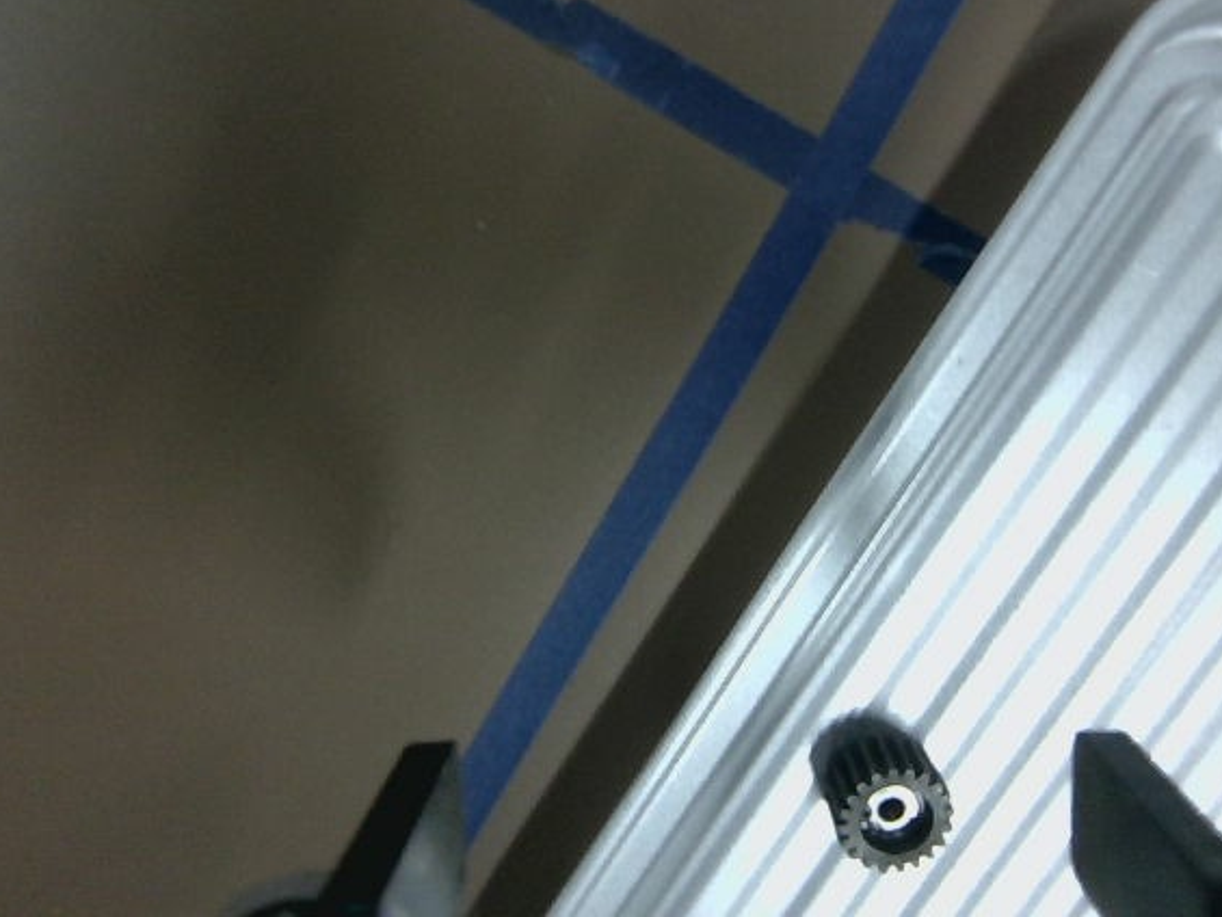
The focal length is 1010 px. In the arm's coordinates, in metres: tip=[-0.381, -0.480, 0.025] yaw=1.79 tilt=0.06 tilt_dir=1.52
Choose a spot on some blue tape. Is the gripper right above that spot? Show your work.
Blue tape: pixel (669, 83)
Where the gripper would land: (742, 694)
Offset right in the image ≈ -0.010 m
Offset up in the image ≈ 0.110 m
Image right, in the arm's axes = (cos(yaw), sin(yaw)) = (cos(1.79), sin(1.79)) = (-0.217, 0.976)
Image up, in the arm's axes = (-sin(yaw), cos(yaw)) = (-0.976, -0.217)
Move = offset right × image right + offset up × image up = -0.010 × (-0.217, 0.976) + 0.110 × (-0.976, -0.217) = (-0.105, -0.034) m
New position = tip + move = (-0.381, -0.480) + (-0.105, -0.034) = (-0.486, -0.514) m
Distance to move = √((-0.105)² + (-0.034)²) = 0.110 m
Lined up (within 0.02 m)? 0.110 ≥ 0.02, so no
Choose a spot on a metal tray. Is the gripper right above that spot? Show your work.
Metal tray: pixel (1097, 517)
Where the gripper would land: (742, 694)
Offset right in the image ≈ 0.066 m
Offset up in the image ≈ 0.031 m
Image right, in the arm's axes = (cos(yaw), sin(yaw)) = (cos(1.79), sin(1.79)) = (-0.217, 0.976)
Image up, in the arm's axes = (-sin(yaw), cos(yaw)) = (-0.976, -0.217)
Move = offset right × image right + offset up × image up = 0.066 × (-0.217, 0.976) + 0.031 × (-0.976, -0.217) = (-0.045, 0.058) m
New position = tip + move = (-0.381, -0.480) + (-0.045, 0.058) = (-0.426, -0.422) m
Distance to move = √((-0.045)² + 0.058²) = 0.073 m
Lined up (within 0.02 m)? 0.073 ≥ 0.02, so no
